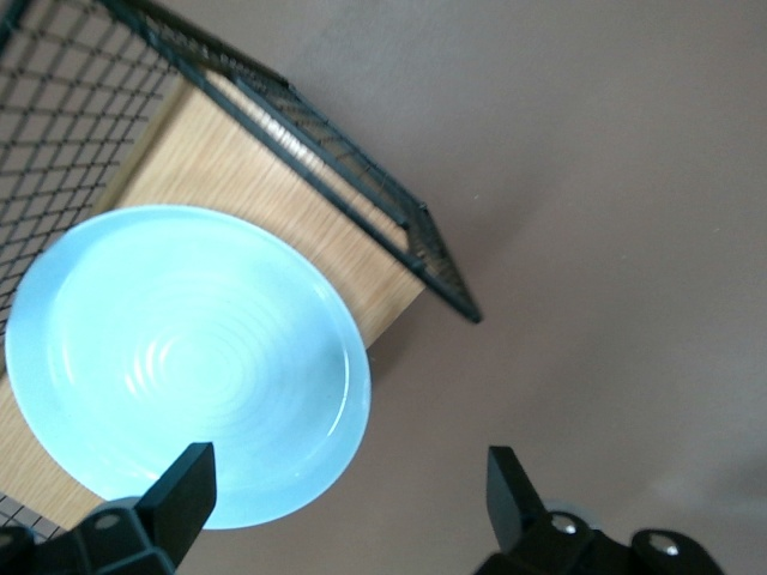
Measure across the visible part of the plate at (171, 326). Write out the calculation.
Actual size ≈ 18.1 cm
Opposite edges: (11, 312), (366, 414)
Size in the image = √((366 − 11)² + (414 − 312)²) = 369 px
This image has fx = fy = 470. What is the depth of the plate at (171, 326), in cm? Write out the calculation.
Distance = focal length × actual size ÷ size in the image = 470 × 18.1 ÷ 369 = 23.1 cm
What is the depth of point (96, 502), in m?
0.289
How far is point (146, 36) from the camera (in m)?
0.132
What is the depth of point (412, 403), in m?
0.443
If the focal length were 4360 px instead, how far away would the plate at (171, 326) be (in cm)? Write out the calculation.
Distance = focal length × actual size ÷ size in the image = 4360 × 18.1 ÷ 369 = 213.9 cm
